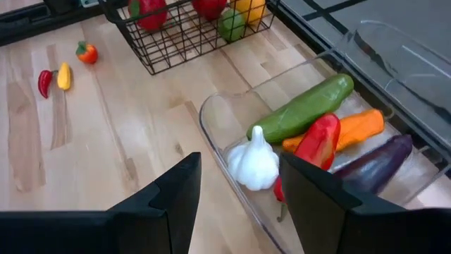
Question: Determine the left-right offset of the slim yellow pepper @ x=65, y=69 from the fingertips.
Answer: 10.9 in left

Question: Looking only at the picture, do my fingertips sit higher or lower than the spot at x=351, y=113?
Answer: lower

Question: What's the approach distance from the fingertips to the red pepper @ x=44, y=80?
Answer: about 11.0 in

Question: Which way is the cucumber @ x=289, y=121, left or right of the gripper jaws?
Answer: right

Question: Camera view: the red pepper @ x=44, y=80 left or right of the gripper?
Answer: left

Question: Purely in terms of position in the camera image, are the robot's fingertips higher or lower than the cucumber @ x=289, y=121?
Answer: lower

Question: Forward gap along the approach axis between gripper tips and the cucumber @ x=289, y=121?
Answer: about 6.6 in

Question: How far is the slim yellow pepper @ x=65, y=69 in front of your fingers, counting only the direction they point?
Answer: about 11.5 in

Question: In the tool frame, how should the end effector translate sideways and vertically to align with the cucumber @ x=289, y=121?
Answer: 2.7 in right / 1.5 in down

